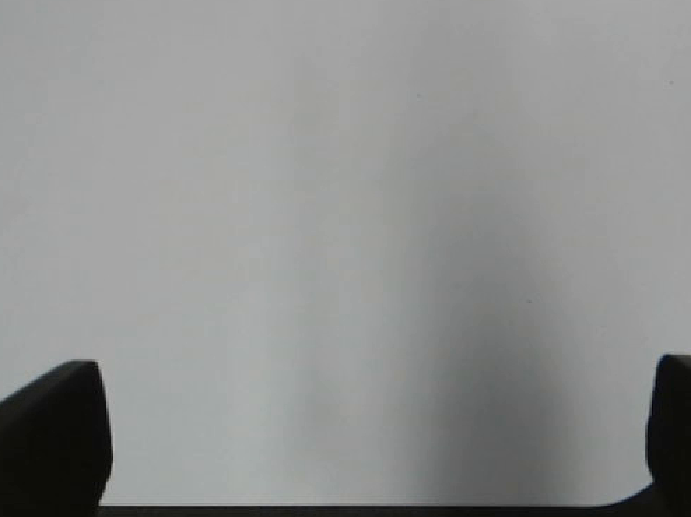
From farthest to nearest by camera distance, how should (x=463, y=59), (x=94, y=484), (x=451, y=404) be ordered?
(x=463, y=59), (x=451, y=404), (x=94, y=484)

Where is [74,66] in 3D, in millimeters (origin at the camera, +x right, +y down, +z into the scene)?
(-152, -109, 397)

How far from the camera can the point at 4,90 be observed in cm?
39.7

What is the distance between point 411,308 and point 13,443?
274mm

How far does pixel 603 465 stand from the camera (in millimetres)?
335

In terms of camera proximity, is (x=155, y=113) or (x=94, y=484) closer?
(x=94, y=484)

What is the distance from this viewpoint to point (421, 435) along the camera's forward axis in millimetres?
344

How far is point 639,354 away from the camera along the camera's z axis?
0.344 m

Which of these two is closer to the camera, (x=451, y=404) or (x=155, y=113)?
(x=451, y=404)

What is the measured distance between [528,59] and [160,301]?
0.239 m

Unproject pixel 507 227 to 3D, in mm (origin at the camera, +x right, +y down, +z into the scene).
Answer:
(86, -17, 362)

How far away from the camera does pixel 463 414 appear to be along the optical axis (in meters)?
0.344

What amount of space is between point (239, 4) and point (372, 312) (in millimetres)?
193

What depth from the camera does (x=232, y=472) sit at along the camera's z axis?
0.348 meters

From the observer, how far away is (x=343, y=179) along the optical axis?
37.3 centimetres

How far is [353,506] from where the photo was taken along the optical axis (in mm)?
341

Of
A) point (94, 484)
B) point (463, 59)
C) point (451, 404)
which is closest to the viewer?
point (94, 484)

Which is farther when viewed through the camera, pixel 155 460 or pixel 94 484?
pixel 155 460

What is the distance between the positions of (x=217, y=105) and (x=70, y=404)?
29.9 cm

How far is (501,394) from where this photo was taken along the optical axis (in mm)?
345

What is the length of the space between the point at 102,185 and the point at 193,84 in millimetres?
74

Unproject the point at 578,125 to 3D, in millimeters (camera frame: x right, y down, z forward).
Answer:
(127, -73, 369)

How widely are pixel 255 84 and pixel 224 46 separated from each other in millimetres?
29
